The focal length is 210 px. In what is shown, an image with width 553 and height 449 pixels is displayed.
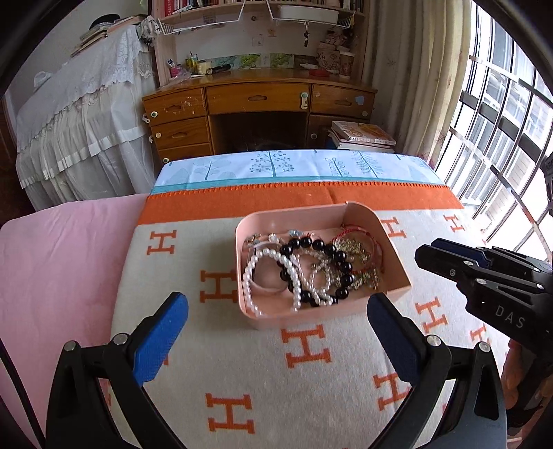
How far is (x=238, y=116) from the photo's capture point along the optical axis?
1.197m

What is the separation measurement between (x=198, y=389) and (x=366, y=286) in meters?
0.223

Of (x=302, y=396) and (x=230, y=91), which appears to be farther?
(x=230, y=91)

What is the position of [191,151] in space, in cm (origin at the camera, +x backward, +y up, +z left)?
(-104.5, 45.7, 45.8)

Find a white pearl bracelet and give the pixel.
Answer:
(249,275)

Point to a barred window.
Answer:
[500, 131]

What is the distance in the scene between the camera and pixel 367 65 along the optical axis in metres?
0.814

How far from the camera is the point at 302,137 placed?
3.548ft

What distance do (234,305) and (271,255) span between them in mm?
72

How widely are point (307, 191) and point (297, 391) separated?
290mm

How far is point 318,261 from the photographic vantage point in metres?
0.260

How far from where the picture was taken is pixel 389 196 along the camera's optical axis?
0.348 meters

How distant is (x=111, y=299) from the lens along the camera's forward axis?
342mm

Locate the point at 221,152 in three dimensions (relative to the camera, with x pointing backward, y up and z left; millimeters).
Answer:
(-1171, 489, 318)

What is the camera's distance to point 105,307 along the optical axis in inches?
12.91

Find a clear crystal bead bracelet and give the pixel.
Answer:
[320,273]

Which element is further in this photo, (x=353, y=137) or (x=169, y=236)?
(x=353, y=137)

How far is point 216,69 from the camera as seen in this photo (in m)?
0.978

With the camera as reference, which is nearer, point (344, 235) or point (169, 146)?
point (344, 235)

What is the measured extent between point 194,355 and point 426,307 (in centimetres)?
28.7
